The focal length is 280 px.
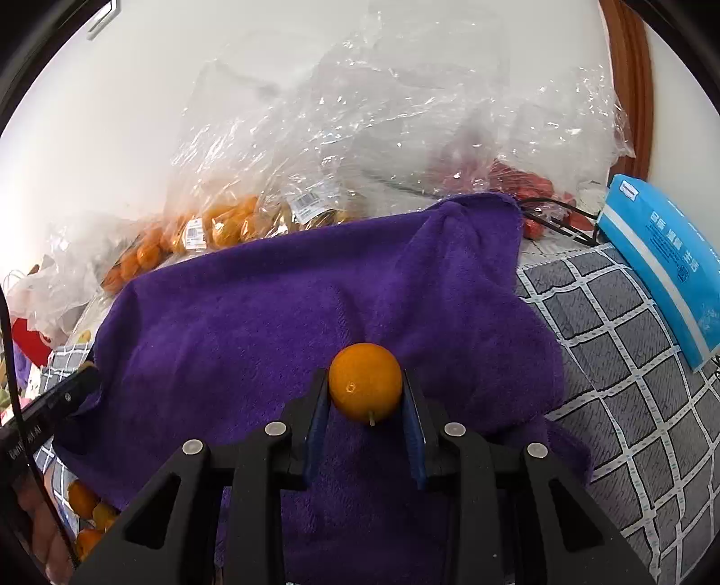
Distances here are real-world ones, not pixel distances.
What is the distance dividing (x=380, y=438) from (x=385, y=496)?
28 mm

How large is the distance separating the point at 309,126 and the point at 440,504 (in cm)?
29.8

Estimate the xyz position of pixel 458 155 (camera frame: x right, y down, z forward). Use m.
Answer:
(0.075, -0.123, 0.191)

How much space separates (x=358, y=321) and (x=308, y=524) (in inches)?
4.61

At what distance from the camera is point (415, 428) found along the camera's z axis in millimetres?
79

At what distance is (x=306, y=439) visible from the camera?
71 mm

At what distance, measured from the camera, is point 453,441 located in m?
0.07

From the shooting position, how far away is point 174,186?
0.27 metres

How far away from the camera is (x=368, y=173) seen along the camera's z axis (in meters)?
0.22

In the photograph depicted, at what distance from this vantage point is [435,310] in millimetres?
153

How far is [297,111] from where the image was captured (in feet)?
0.75

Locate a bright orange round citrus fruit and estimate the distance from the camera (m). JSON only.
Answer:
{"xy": [366, 381], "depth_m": 0.099}

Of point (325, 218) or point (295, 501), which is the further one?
point (325, 218)

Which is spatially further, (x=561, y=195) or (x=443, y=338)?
(x=561, y=195)

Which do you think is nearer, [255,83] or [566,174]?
[255,83]

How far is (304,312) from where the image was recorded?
185 mm

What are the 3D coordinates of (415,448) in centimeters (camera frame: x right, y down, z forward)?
(1.5, 4.2, 7.4)

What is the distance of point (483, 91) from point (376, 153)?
0.10 m
